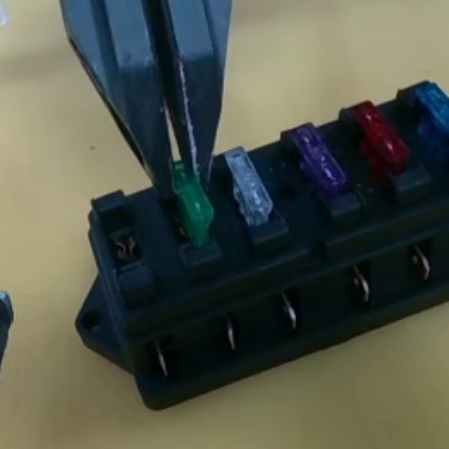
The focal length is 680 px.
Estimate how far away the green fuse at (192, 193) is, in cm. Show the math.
True span: about 1.9 cm
Opposite edges: (185, 164), (204, 244)
Span in pixels = sqrt((204 - 185)^2 + (244 - 164)^2) = 82 px
Distance = focal length * true span / span in pixels = 680 * 1.9 / 82 = 15.8 cm
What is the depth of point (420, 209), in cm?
15.0
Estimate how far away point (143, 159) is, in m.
0.146
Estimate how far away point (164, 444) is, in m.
0.154
